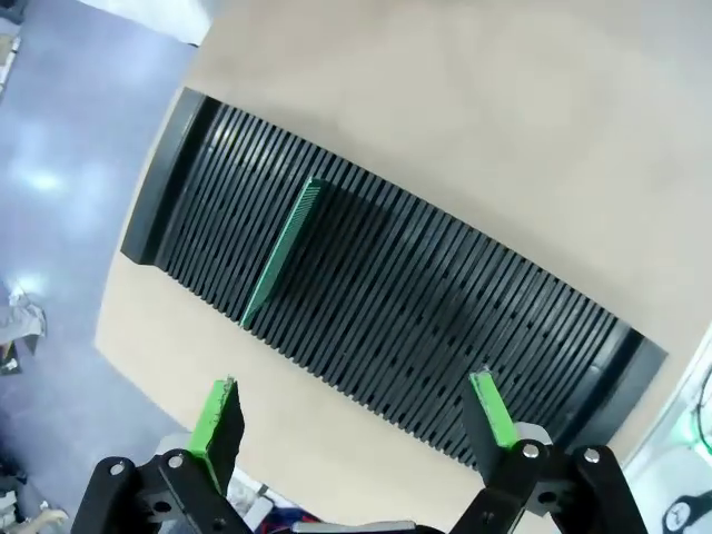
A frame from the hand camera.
<question>What depth would a depth sensor at the camera report for the rack at column 423, row 323 in cm? Just the number.</question>
<answer>31.9</answer>
<question>Depth order question: does the spot at column 497, row 36 come after the spot at column 261, row 388 going away from the camera?</question>
<answer>nope</answer>
<question>Give me the range from the camera to the spot at column 293, row 117. Report lengths in cm. Just the number.</question>
<answer>35.4</answer>
<question>Does the camera see the spot at column 61, row 30 from a shorter distance than the spot at column 561, row 245?</question>
<answer>nope</answer>
<question>Tell me the distance between the spot at column 345, row 147 and the rack at column 423, row 323. Report lengths in cm. Just the number.</question>
<answer>16.6</answer>
<question>Where along the depth axis is the spot at column 401, row 377, counting from the camera in cm? Just the number.</question>
<answer>32.7</answer>
<question>Give an estimate of the distance between the spot at column 61, row 30 and the spot at column 261, row 388. Report lengths in cm. Just the number.</question>
<answer>253.9</answer>
